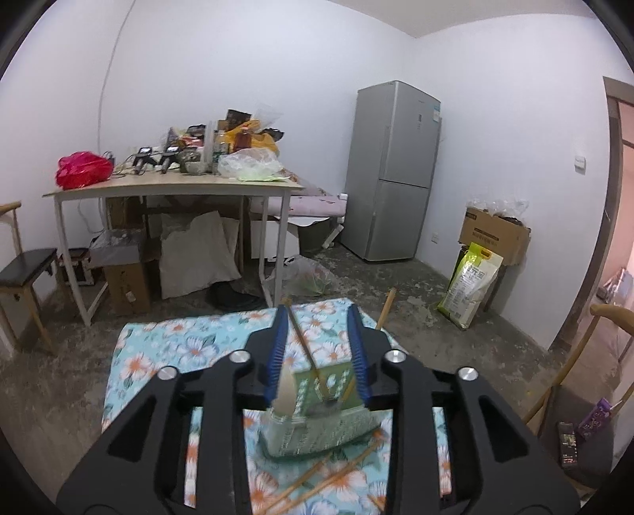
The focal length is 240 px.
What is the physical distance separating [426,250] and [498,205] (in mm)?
1017

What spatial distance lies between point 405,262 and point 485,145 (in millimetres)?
1352

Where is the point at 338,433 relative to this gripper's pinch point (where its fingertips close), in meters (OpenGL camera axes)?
(0.023, -0.173, -0.091)

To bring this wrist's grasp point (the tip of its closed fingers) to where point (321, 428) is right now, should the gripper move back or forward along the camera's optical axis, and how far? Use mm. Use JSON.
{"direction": "forward", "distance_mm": 66}

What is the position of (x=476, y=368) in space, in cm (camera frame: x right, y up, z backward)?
(86.1, -63.3, -100.7)

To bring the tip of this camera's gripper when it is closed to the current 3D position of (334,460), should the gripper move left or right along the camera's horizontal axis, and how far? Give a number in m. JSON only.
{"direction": "right", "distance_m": 0.022}

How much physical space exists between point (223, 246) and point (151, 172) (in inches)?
25.46

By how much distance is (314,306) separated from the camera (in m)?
0.565

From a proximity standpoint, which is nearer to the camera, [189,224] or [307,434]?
[307,434]

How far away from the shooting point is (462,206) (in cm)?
185.6

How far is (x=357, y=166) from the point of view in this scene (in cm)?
215.6

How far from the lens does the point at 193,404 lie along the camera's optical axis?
6.0 cm

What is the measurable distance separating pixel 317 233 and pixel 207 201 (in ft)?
3.248

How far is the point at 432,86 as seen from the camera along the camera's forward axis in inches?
75.29

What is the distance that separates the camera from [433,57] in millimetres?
1787

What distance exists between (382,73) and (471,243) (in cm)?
199.3

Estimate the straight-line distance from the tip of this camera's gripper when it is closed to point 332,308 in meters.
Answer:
0.444

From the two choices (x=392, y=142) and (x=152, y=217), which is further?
(x=392, y=142)

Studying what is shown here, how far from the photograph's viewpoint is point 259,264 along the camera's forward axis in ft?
5.408

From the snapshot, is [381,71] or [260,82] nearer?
[260,82]

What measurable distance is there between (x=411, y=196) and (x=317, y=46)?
1.726 metres

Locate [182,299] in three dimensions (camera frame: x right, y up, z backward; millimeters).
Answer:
(-793, -277, -1249)

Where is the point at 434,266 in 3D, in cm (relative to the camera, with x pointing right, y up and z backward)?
(114.0, -13.5, -219.8)

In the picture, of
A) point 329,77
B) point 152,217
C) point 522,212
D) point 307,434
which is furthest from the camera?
point 329,77

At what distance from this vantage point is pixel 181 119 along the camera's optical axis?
159.4 cm

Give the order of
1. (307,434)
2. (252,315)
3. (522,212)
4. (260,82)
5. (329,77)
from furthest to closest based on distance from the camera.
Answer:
1. (329,77)
2. (260,82)
3. (522,212)
4. (252,315)
5. (307,434)

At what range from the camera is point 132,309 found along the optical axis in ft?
3.295
